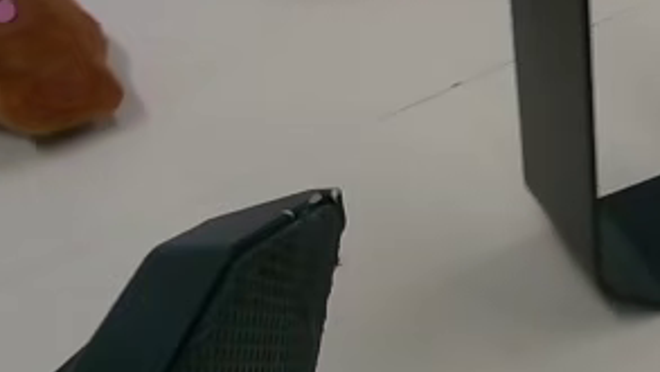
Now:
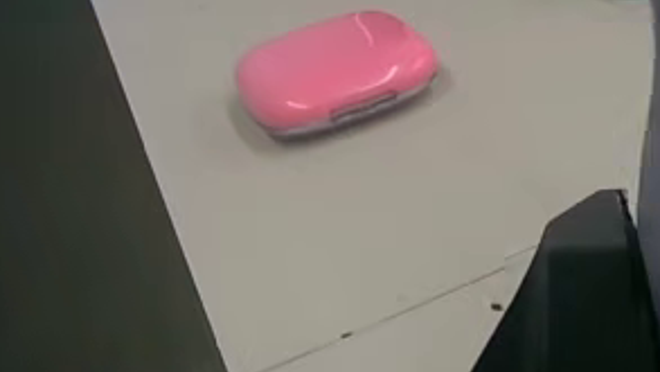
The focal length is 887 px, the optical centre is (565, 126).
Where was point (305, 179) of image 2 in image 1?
[378, 5]
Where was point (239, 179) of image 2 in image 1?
[323, 9]
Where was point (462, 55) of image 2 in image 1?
out of view
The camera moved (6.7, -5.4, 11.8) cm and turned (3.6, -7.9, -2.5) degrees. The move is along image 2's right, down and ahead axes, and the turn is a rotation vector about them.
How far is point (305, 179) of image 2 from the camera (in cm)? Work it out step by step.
Match in image 1: (378, 5)
Lens distortion: small
Without the rotation = (378, 5) rotated by (-3.6, 7.9, 2.5) degrees = (508, 58)
Shift in x = 508 - 305 = 203 px
Pixels from centre = 508 - 565 = -57 px
Depth = (focal length * move right - pixels from centre * move ahead) / shift = (887 * 6.7 - (-57) * 11.8) / 203 = (5942.9 - (-672.6)) / 203 = 6615.5 / 203 = 32.6 cm
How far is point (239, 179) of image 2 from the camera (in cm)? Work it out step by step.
Match in image 1: (323, 9)
Lens distortion: small
Without the rotation = (323, 9) rotated by (-3.6, 7.9, 2.5) degrees = (455, 60)
Shift in x = 455 - 239 = 216 px
Pixels from centre = 455 - 565 = -110 px
Depth = (focal length * move right - pixels from centre * move ahead) / shift = (887 * 6.7 - (-110) * 11.8) / 216 = (5942.9 - (-1298)) / 216 = 7240.9 / 216 = 33.5 cm
